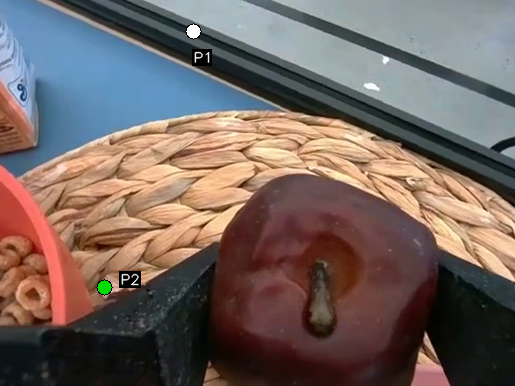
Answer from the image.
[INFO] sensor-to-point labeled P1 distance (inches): 9.1
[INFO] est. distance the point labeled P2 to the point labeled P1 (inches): 6.6
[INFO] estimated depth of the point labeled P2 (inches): 6.3
